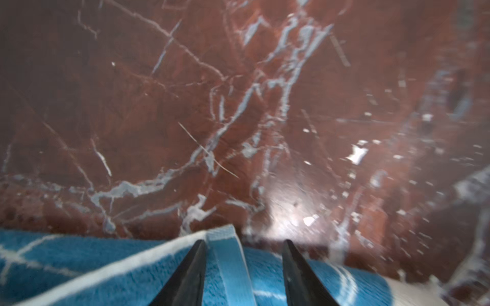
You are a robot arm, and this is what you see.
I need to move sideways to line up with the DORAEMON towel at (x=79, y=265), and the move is 8.7 cm left.
